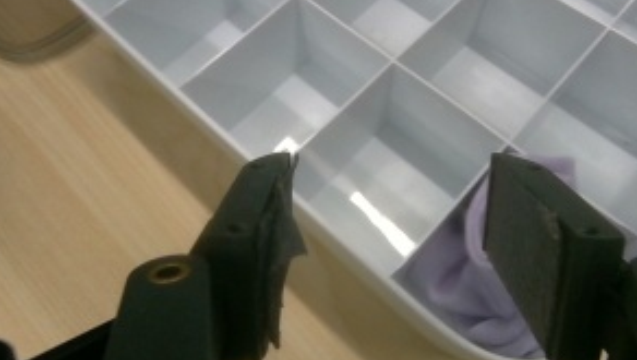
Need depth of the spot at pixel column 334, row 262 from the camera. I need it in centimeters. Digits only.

23

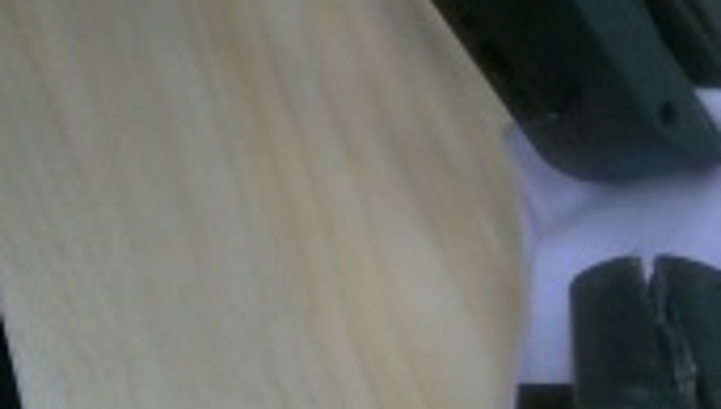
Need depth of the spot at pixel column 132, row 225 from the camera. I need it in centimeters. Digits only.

16

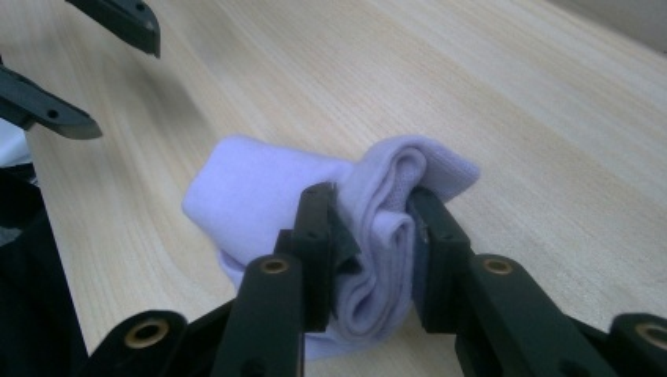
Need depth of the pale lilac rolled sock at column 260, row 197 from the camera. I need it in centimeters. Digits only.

10

